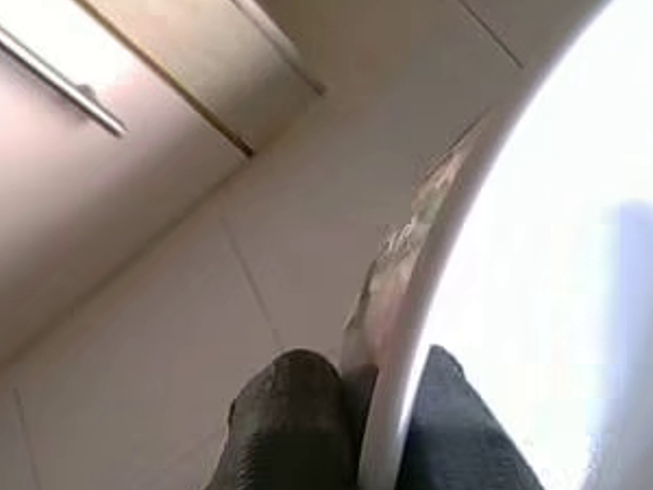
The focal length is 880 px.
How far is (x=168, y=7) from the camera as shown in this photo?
1.994 feet

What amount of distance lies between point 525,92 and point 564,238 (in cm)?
6.2

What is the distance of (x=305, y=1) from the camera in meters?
0.799

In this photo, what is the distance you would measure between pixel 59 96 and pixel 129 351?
239 mm

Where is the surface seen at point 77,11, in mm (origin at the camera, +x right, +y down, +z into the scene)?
(-162, -150, 572)

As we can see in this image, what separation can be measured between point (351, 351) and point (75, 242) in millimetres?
723

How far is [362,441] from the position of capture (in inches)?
2.77

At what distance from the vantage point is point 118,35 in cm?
60.4

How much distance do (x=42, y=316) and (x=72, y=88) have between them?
28.6 cm

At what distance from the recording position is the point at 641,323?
14.3 centimetres

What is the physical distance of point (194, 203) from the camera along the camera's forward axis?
78.7 cm

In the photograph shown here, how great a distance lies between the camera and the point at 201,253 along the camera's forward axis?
2.505ft

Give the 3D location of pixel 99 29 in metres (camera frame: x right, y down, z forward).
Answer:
(-0.153, -0.143, 0.591)

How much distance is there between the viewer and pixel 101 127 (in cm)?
67.1

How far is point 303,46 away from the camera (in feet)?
2.558

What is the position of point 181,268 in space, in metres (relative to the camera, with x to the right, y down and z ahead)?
(-0.129, 0.021, 0.768)
